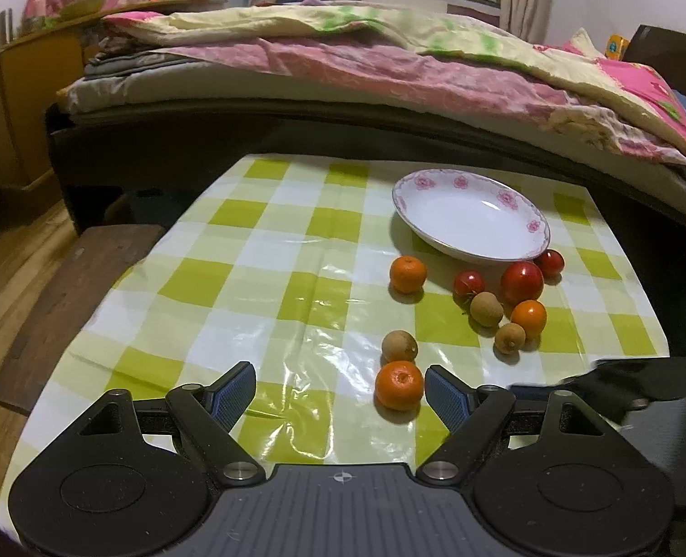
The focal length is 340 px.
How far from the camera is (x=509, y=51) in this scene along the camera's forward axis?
41.2 centimetres

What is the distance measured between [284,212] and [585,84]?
1.620 ft

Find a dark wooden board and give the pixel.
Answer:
(71, 294)

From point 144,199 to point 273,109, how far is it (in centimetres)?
44.6

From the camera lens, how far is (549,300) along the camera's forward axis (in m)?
0.29

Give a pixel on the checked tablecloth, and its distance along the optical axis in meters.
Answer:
(262, 276), 0.295 meters

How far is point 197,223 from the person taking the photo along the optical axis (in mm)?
348

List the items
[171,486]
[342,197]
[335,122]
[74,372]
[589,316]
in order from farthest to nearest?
[335,122], [342,197], [589,316], [74,372], [171,486]

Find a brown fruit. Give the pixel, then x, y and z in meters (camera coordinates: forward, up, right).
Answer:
[399, 345], at (0.227, -0.046, 0.038)

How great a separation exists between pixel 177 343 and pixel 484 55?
1.704 feet

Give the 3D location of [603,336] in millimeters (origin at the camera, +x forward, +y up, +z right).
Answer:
(259, -55, 258)

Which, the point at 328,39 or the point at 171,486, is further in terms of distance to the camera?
the point at 328,39

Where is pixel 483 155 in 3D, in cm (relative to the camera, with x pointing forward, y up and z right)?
(43.2, 17.7, 19.9)

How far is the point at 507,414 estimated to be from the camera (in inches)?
3.17

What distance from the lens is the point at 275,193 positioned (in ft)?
1.31

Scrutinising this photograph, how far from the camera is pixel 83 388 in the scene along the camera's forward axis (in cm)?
18.8

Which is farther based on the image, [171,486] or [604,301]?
[604,301]

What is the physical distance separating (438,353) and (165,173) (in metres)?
0.56

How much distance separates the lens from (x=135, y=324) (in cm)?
24.1

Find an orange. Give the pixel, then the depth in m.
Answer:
(528,318), 0.247 m

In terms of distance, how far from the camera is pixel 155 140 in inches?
19.94
